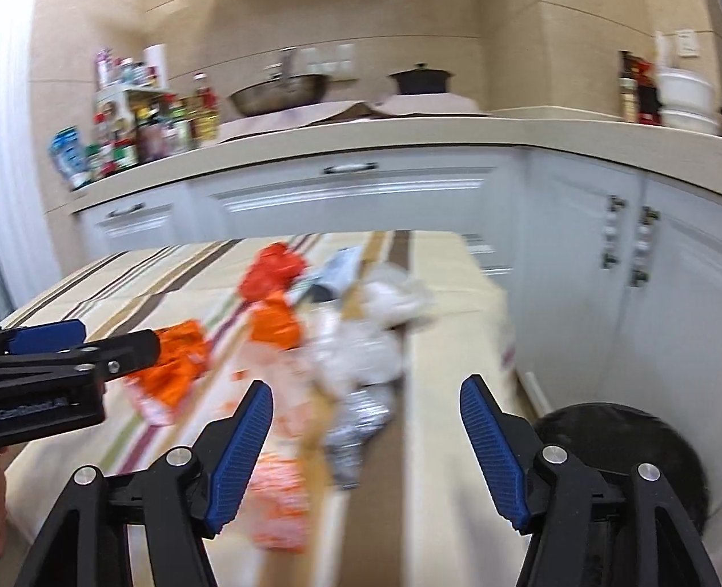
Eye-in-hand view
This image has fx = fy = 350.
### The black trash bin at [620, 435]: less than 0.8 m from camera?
Yes

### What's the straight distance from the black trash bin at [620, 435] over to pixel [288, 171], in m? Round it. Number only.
0.78

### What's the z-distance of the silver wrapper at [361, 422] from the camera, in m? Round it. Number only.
0.17

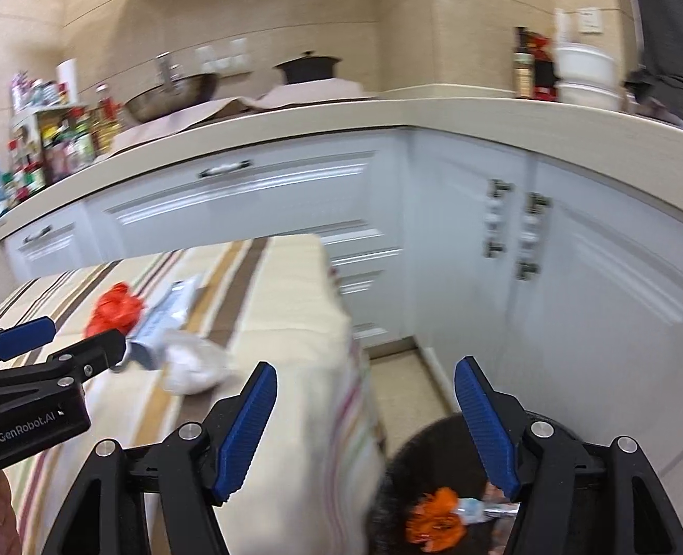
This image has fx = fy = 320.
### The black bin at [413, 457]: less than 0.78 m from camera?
Yes

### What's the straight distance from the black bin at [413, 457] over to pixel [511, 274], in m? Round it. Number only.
0.29

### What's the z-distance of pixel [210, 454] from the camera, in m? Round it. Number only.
0.07

